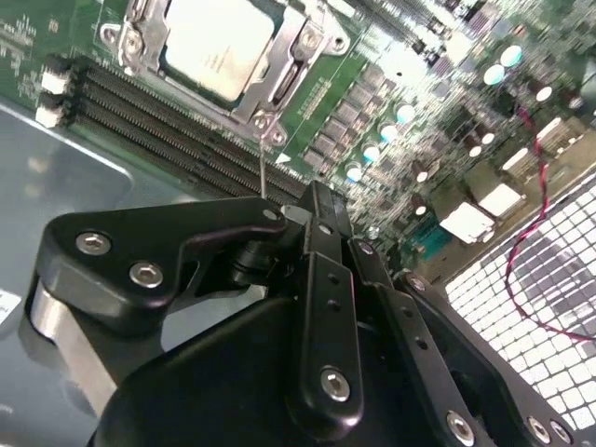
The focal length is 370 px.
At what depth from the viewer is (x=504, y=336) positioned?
159 mm

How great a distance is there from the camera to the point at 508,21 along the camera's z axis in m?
0.161

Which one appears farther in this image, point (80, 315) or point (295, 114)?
point (295, 114)

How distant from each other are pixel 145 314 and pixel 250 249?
1.74 inches

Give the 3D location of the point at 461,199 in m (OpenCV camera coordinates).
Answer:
(0.084, -0.011, 0.186)

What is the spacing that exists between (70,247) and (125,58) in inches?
5.78

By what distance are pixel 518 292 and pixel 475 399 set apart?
8.6 cm

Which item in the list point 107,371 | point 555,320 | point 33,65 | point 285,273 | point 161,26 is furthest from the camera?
point 33,65

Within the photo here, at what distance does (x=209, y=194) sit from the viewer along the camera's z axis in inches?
8.97

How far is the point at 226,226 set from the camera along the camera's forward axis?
99 mm

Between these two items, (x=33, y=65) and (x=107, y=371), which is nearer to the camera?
(x=107, y=371)

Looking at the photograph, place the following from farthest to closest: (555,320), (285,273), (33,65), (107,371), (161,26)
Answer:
(33,65)
(161,26)
(555,320)
(285,273)
(107,371)

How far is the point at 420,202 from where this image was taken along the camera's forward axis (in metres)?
0.210

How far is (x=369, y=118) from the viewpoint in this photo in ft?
0.626

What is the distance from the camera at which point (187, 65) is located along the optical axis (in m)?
0.176

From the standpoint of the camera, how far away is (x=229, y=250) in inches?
4.26

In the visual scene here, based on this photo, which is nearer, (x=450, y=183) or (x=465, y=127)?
(x=465, y=127)

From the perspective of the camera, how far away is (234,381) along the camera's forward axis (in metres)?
0.065

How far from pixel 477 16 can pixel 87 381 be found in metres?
0.175

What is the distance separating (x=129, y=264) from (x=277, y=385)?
37 millimetres

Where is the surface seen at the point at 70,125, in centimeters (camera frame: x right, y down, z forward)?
(-12.4, -5.2, 20.0)

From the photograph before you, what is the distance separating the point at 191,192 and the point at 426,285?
0.156 m

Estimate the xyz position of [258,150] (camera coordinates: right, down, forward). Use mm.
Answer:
(-22, -40, 209)
